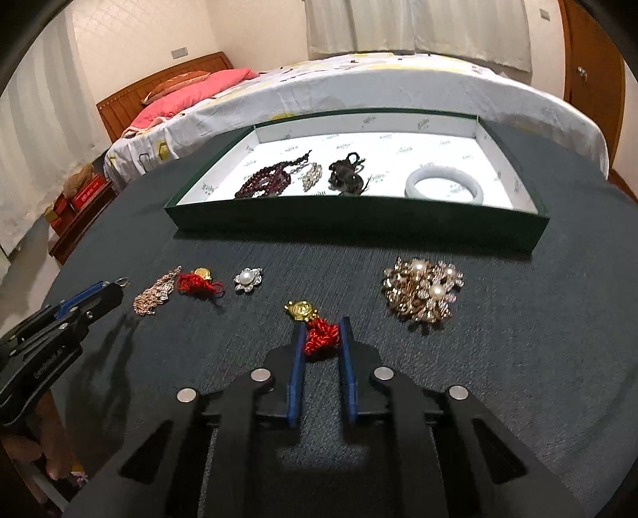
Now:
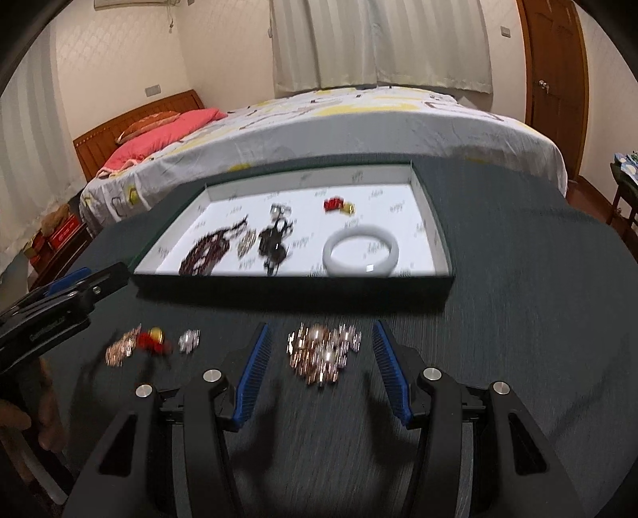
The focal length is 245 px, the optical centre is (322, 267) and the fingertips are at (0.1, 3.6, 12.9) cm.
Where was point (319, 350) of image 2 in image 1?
[425, 285]
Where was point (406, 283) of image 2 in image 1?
[503, 222]
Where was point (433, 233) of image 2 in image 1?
[512, 181]
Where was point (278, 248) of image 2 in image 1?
[355, 178]
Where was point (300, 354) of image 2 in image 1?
[402, 289]
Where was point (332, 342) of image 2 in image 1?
[437, 276]
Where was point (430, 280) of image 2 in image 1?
[529, 218]
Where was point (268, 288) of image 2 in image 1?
[352, 216]
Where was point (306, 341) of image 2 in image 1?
[406, 274]
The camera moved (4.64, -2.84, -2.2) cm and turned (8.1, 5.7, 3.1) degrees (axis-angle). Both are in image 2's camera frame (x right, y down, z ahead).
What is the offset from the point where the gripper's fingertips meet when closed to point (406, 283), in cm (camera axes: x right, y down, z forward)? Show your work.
In image 1: (503, 222)
Lens distortion: too large to triangulate
Depth ≈ 15.5 cm
Right of the camera ≈ 5.5 cm
Down from the camera ≈ 1.1 cm
From the fingertips = (right, down, depth) - fingertips = (5.5, 1.1, 15.5) - (0.1, 3.6, 12.9) = (5.4, -2.5, 2.6) cm
Between the fingers? no
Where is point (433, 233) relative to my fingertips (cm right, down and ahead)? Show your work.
In image 1: (512, 181)
Lens distortion: too large to triangulate
Depth ≈ 20.5 cm
Right of the camera ≈ 10.1 cm
Down from the camera ≈ -3.1 cm
From the fingertips = (right, down, depth) - fingertips = (10.1, -3.1, 20.5) - (0.1, 3.6, 12.9) = (10.0, -6.7, 7.6) cm
Between the fingers? no
